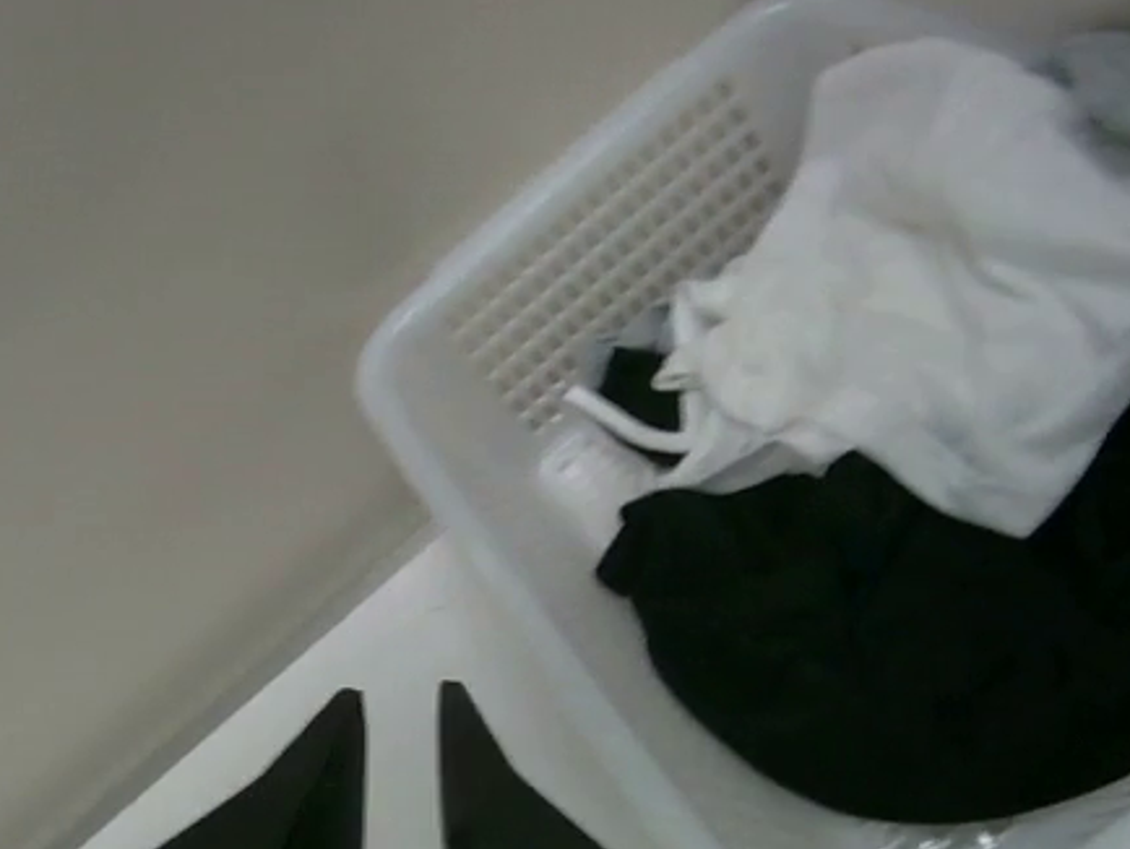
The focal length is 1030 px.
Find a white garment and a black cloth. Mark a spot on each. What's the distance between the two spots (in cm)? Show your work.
White garment: at (946, 308), depth ~ 35.0 cm
Black cloth: at (912, 665), depth ~ 32.6 cm
Gap across the image ~ 12.3 cm
Depth gap = 35.0 - 32.6 = 2.4 cm
Total distance = sqrt(gap across the image**2 + depth gap**2) = sqrt(12.3**2 + 2.4**2) = 12.5 cm
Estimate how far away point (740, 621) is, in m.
0.355
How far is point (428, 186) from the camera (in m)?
0.432
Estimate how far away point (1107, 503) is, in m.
0.325
